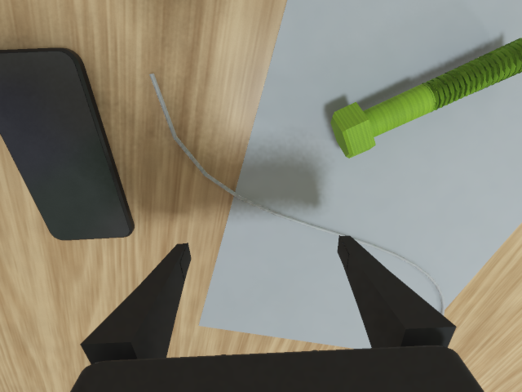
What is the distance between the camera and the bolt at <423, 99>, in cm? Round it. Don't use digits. Sixteen centimetres.
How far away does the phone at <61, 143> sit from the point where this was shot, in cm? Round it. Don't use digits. Eighteen centimetres.
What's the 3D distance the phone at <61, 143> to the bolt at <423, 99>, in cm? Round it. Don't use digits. Twenty-four centimetres.
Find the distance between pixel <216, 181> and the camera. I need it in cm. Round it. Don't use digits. Twenty-one centimetres.
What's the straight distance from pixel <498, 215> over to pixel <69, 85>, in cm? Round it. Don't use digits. Thirty-six centimetres.
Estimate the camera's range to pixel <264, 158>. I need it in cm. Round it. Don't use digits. Twenty centimetres.
